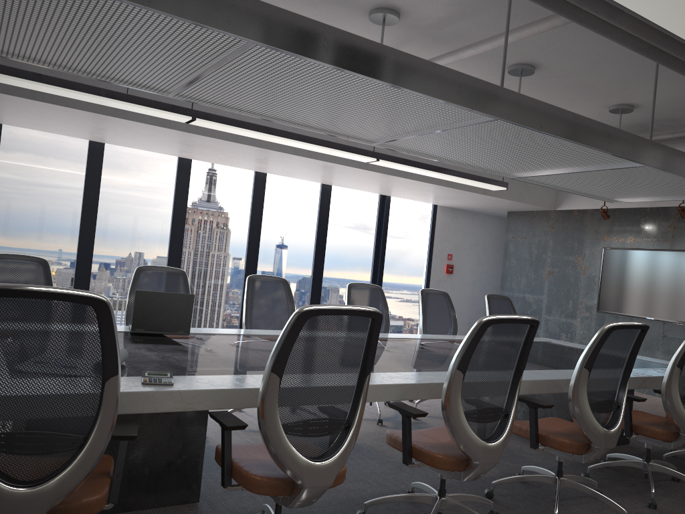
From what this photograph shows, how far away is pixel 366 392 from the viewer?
2475 millimetres

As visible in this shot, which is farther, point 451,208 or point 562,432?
point 451,208

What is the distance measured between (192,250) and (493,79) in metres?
4.62

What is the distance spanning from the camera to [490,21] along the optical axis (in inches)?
185

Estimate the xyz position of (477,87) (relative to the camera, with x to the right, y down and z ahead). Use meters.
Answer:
(0.80, -1.00, 3.49)

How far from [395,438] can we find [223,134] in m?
4.37

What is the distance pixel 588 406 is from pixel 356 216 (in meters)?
6.78

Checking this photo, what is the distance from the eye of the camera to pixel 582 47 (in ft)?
16.4

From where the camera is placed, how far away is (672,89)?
580cm

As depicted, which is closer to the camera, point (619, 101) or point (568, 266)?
point (619, 101)

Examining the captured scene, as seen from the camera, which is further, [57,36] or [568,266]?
[568,266]

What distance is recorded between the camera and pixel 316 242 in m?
9.37

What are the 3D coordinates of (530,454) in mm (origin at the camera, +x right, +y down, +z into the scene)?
(1460, 1532, 4598)

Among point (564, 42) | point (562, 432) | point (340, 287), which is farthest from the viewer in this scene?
point (340, 287)

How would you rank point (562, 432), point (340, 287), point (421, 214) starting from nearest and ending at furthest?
point (562, 432) → point (340, 287) → point (421, 214)

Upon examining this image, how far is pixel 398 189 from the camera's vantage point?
897 cm

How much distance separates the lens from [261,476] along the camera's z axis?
7.57 ft

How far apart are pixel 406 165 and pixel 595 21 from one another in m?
3.25

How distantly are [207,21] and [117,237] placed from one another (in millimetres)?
5732

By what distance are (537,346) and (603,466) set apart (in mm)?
1554

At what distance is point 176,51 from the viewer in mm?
3037

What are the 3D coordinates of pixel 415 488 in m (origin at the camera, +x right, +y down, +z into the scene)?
(0.45, 1.42, 3.62)

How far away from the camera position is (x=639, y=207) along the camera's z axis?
27.3ft
